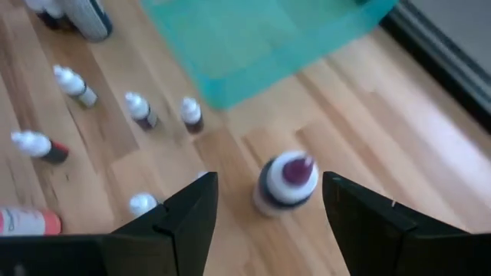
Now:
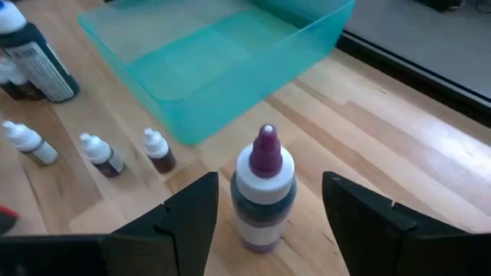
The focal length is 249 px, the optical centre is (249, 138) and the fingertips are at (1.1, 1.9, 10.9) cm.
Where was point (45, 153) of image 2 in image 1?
[87, 98]
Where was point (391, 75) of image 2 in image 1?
[421, 64]
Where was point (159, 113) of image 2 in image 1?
[195, 78]
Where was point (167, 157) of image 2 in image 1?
[198, 123]
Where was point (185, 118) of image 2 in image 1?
[220, 91]
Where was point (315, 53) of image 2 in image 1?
[355, 32]
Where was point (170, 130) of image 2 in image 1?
[202, 94]
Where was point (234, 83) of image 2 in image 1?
[271, 63]
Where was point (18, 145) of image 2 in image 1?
[66, 90]
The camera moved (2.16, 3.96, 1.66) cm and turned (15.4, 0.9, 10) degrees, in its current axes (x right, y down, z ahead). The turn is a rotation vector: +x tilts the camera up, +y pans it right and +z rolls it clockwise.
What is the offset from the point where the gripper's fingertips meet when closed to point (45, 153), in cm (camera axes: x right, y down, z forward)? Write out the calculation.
Match in image 1: (87, 98)
Lens distortion: small
Without the rotation = (87, 98) rotated by (-15.4, -0.9, -10) degrees = (81, 195)
Parallax in y = 195 - 153 = 42 px
Pixels from centre = 195 - 138 = 57 px
Depth = (focal length · move down - pixels from centre · move ahead) / parallax = (249 · 3.96 - 57 · 1.66) / 42 = (986.04 - 94.62) / 42 = 891.42 / 42 = 21.2 cm
Right of the camera ≈ -17.6 cm
Down from the camera ≈ 1.3 cm
Offset = (right, down, depth) - fingertips = (-17.6, 1.3, 21.2) - (1.1, 1.9, 10.9) = (-18.7, -0.6, 10.3) cm
Would closing now pinch that exact spot? no
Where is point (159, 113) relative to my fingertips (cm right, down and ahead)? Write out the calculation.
Match in image 1: (195, 78)
Lens distortion: small
Without the rotation = (195, 78) rotated by (-15.4, -0.9, -10) degrees = (188, 156)
Parallax in y = 156 - 113 = 43 px
Pixels from centre = 156 - 138 = 18 px
Depth = (focal length · move down - pixels from centre · move ahead) / parallax = (249 · 3.96 - 18 · 1.66) / 43 = (986.04 - 29.88) / 43 = 956.16 / 43 = 22.2 cm
Right of the camera = (x - centre x) · depth / focal length = (159 - 249) · 22.2 / 249 = -8.0 cm
Down from the camera = (y - centre y) · depth / focal length = (113 - 138) · 22.2 / 249 = -2.2 cm
Offset = (right, down, depth) - fingertips = (-8.0, -2.2, 22.2) - (1.1, 1.9, 10.9) = (-9.1, -4.1, 11.3) cm
Would closing now pinch that exact spot? no
